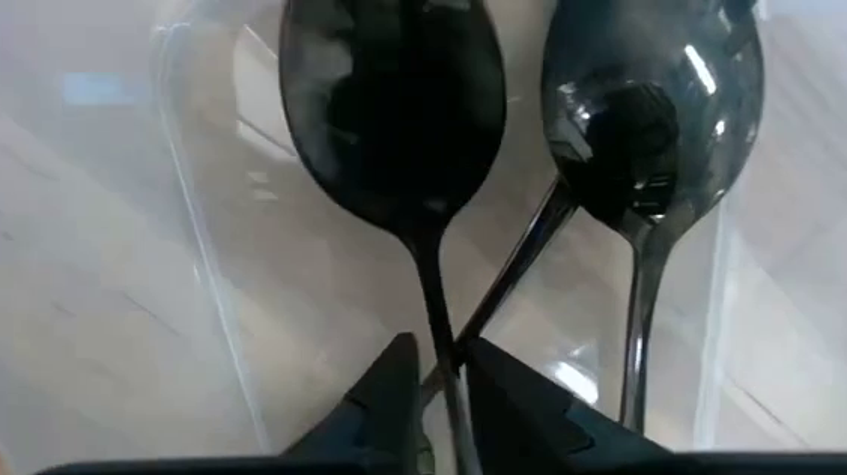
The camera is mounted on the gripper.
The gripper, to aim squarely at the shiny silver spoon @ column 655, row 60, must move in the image up.
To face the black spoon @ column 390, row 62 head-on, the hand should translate 1.4 cm left and 6.0 cm up.
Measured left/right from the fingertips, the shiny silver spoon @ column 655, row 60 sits 3.1 cm right.
